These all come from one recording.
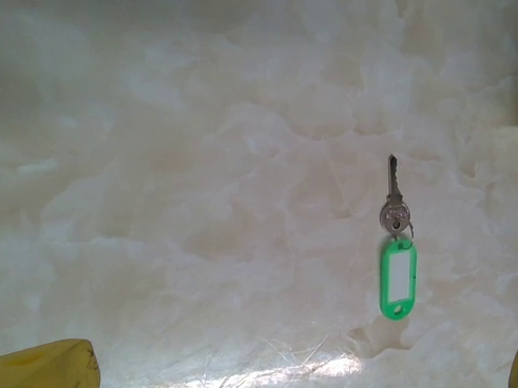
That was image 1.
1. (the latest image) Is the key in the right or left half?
right
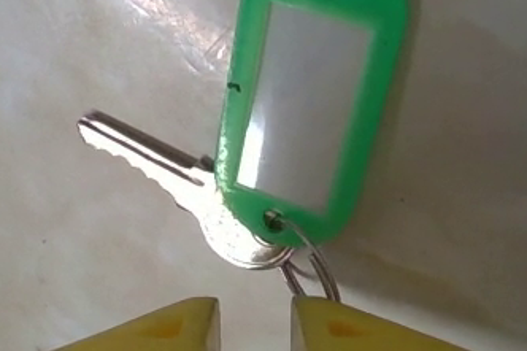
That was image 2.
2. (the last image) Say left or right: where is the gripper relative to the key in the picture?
right
